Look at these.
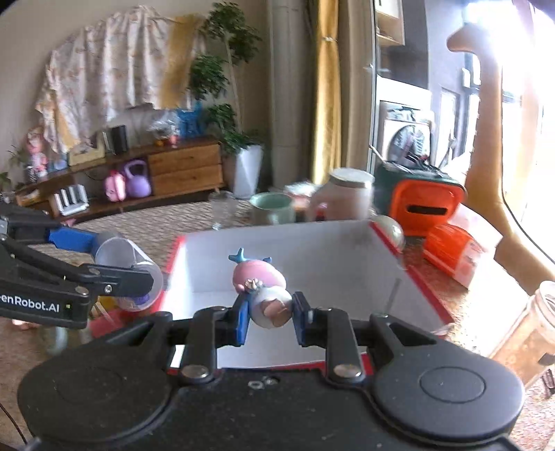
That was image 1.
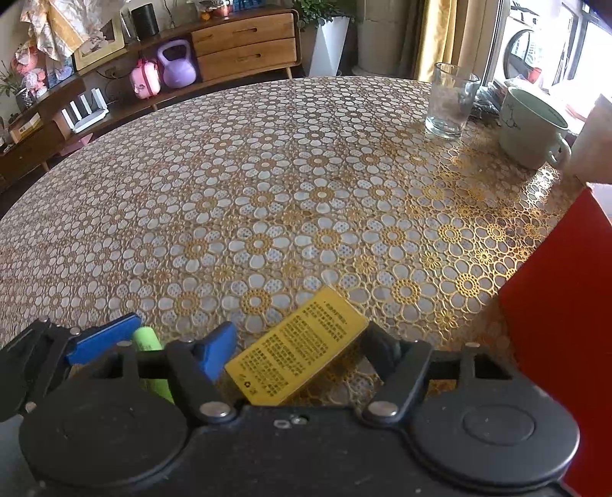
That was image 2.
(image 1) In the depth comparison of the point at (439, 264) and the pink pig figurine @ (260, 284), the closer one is the pink pig figurine @ (260, 284).
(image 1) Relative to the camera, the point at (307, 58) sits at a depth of one hundred forty centimetres.
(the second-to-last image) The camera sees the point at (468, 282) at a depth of thirty-four centimetres.
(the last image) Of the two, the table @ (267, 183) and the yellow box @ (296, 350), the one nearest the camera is the yellow box.
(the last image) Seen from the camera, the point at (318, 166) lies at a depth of twenty-five centimetres.
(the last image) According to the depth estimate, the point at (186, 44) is ninety-seven centimetres from the camera.
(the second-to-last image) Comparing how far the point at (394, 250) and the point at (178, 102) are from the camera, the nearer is the point at (394, 250).
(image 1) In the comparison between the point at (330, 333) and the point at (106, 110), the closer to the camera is the point at (330, 333).
